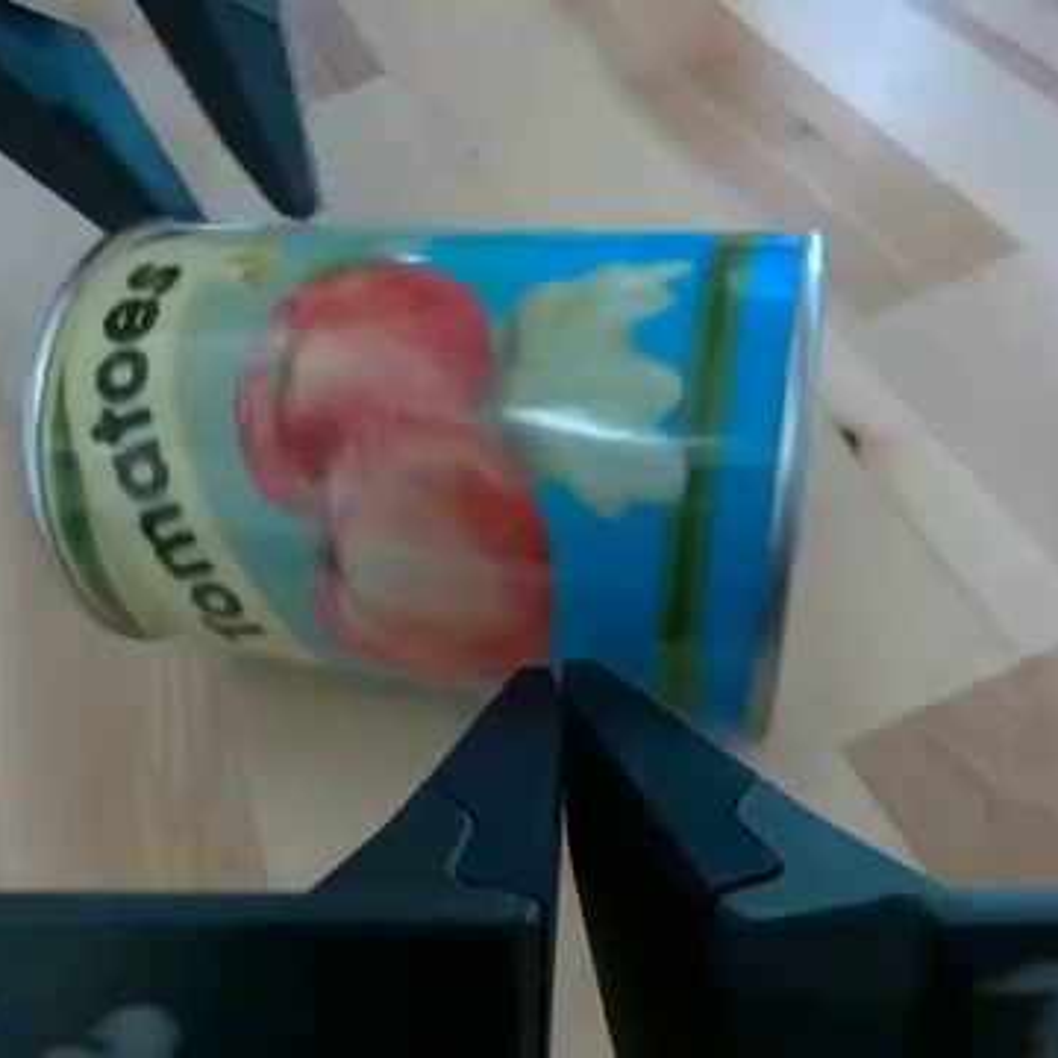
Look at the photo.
[request] Can I get the width of the small can at x=412, y=451 in centimeters? Return JSON.
[reply] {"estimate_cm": 5.8}
[request] What's the distance from my viewpoint to the small can at x=412, y=451 in centimeters? Return JSON.
[reply] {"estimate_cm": 11.2}
